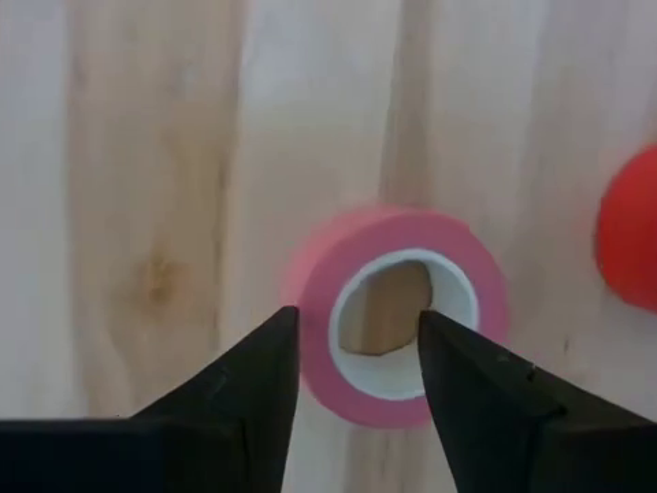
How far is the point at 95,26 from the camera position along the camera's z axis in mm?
115

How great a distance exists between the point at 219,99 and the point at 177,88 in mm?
12

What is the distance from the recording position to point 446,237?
0.412 ft

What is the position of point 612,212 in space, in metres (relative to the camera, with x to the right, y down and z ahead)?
(0.101, -0.012, 0.159)

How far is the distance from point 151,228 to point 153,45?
0.050 m

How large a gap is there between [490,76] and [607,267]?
0.273 ft

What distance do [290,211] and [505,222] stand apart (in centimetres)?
7.7

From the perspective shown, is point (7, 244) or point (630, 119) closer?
point (7, 244)

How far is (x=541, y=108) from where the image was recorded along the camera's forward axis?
15.2 centimetres

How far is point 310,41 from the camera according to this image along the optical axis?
12.9cm

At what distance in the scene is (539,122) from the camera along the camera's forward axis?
0.502ft

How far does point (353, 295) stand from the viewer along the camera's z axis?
0.146m

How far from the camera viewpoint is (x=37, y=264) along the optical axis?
0.404 feet

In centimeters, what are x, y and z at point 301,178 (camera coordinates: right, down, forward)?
(-0.8, -2.1, 13.7)

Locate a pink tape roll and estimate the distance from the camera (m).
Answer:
(400, 318), 0.151 m

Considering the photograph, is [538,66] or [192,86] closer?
[192,86]

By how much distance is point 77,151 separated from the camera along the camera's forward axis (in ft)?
0.394
